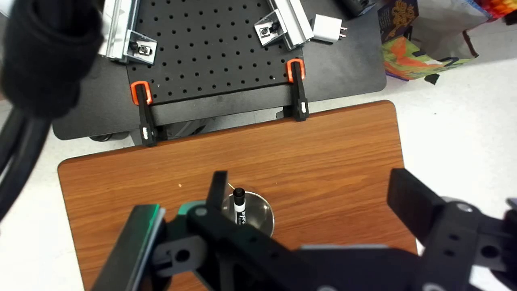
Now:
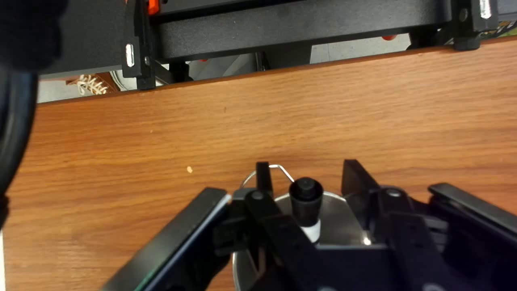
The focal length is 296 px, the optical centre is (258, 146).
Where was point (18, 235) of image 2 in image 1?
[82, 232]
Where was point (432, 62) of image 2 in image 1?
[288, 127]
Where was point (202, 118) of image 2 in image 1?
[184, 159]
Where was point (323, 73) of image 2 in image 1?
[241, 133]
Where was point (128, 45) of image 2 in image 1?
[144, 128]
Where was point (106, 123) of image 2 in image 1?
[129, 166]
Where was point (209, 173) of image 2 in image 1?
[190, 185]
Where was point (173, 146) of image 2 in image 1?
[169, 174]
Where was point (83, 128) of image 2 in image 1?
[115, 169]
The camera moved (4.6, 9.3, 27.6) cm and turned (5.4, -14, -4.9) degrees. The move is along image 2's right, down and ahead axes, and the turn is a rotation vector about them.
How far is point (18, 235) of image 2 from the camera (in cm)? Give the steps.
In image 1: (82, 232)
Lens distortion: small
Corrected for the turn = (82, 232) rotated by (-5.4, 14, 4.9) degrees = (159, 241)
Disparity in x = 159 - 18 = 141 px
Pixels from centre = 159 - 258 = -99 px
Depth = (focal length · move right - pixels from centre · move ahead) / disparity = (296 · 4.6 - (-99) · 27.6) / 141 = (1361.6 - (-2732.4)) / 141 = 4094 / 141 = 29.0 cm
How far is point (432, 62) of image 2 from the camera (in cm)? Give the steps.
In image 1: (288, 127)
Lens distortion: small
Corrected for the turn = (288, 127) rotated by (-5.4, 14, 4.9) degrees = (365, 161)
Disparity in y = 161 - 62 = 99 px
Pixels from centre = 161 - 146 = 15 px
Depth = (focal length · move down - pixels from centre · move ahead) / disparity = (296 · 9.3 - 15 · 27.6) / 99 = (2752.8 - 414) / 99 = 2338.8 / 99 = 23.6 cm
